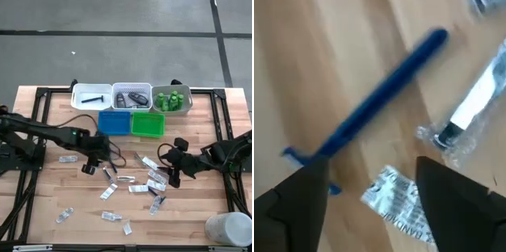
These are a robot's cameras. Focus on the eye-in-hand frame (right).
<question>Pick the farther one: point <438, 181> or point <394, 166>.</question>
<answer>point <394, 166></answer>
<question>If I'm looking through this camera, how far away is the long blue plastic stick @ <373, 112> (cm)? Number only.</question>
<answer>15.3</answer>
<question>Estimate the camera's range to point <308, 115>. I need it in cm. Number only.</question>
<answer>16.0</answer>
<question>Could you estimate how far point <361, 240> is from the camera (cm)? Number only.</question>
<answer>15.8</answer>
<question>How far into the scene is point <451, 10>, counting from the camera (cm)? Number only.</question>
<answer>15.7</answer>
<question>How much is the distance from point <270, 78> to point <451, 10> (cm)? Number only.</question>
<answer>11.7</answer>
<question>Does point <270, 78> sit beyond the 30 cm mark from the camera? Yes or no?</question>
<answer>no</answer>
